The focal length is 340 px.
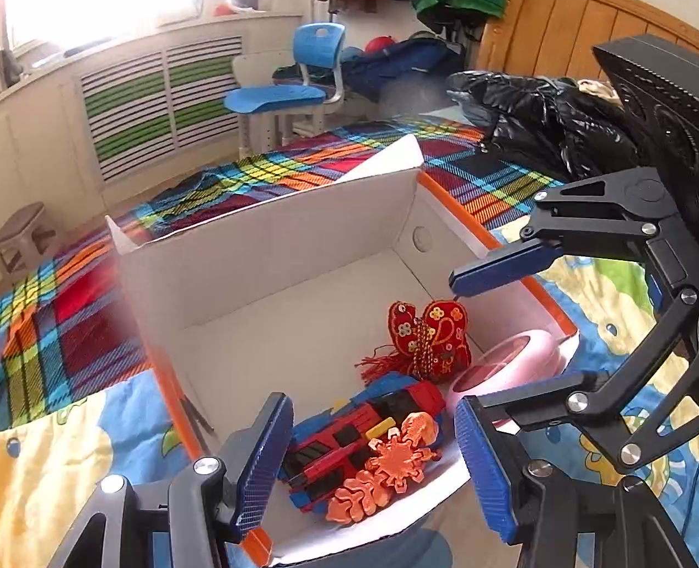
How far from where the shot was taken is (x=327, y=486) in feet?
0.503

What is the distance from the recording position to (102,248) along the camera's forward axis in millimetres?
359

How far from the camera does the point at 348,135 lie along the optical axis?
0.664m

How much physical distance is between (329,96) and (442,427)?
3.657ft

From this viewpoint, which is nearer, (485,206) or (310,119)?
(485,206)

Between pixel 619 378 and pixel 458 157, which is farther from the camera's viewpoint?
pixel 458 157

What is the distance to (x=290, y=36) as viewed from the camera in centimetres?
148.9

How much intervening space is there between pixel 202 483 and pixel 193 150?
180.2cm

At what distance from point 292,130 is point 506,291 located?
1.108 meters

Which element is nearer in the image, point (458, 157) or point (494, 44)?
point (458, 157)

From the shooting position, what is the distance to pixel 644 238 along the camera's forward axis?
101 millimetres

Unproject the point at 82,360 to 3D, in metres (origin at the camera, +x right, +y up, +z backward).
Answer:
(-0.247, -0.063, -0.235)

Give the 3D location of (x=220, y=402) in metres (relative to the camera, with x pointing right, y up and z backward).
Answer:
(-0.087, -0.077, -0.205)

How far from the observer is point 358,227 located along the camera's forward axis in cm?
26.5

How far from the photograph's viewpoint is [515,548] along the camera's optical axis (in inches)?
5.69

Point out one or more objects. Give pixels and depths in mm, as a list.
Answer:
- lobster (386,463): 147 mm
- red butterfly (427,339): 217 mm
- toy truck (352,446): 165 mm
- box (281,236): 224 mm

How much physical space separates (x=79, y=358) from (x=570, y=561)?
1.164ft

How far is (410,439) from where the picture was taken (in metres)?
0.151
